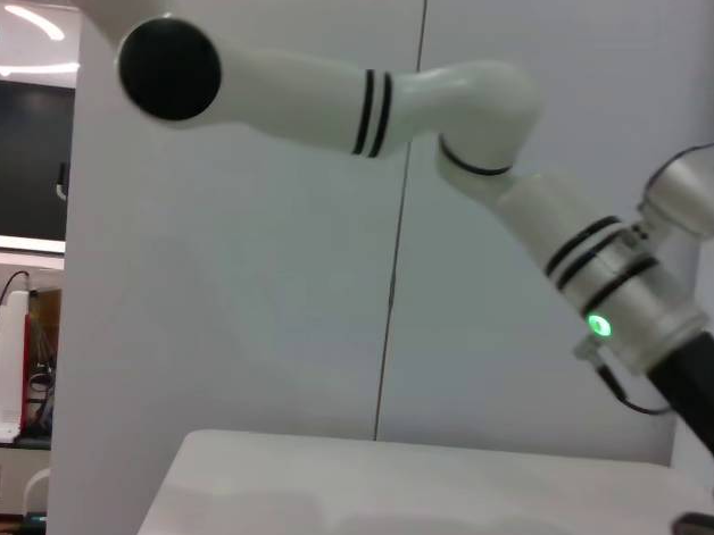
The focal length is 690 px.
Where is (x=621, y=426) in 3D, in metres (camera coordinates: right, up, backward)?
(0.352, -0.212, -0.919)

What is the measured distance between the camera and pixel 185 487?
25.83 inches

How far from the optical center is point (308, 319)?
2.771ft

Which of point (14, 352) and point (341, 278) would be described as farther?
point (14, 352)

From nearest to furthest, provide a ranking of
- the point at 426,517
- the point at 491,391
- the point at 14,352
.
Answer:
the point at 426,517 < the point at 491,391 < the point at 14,352

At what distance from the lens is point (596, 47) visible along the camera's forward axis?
850 mm

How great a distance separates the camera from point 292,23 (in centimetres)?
79.9

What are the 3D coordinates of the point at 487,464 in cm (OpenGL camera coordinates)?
(15.6, -23.5, -82.3)

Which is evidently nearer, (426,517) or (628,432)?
(426,517)

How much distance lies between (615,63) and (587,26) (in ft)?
0.19

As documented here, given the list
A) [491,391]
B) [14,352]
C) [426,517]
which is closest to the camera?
[426,517]

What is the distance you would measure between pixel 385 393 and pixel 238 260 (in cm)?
24.8

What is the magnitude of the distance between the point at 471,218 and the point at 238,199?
0.29 metres

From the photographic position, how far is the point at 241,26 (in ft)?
2.60

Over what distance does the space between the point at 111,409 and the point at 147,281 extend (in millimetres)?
160

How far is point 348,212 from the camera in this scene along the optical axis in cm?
83.3

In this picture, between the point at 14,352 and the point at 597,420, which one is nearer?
the point at 597,420

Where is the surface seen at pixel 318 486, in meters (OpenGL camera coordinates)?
(-0.038, -0.220, -0.691)

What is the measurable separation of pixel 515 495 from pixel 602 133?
0.46 m

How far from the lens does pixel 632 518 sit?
71.9cm

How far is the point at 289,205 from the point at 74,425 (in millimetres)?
364

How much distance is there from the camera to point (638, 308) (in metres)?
0.47

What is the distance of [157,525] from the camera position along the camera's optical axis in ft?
1.90
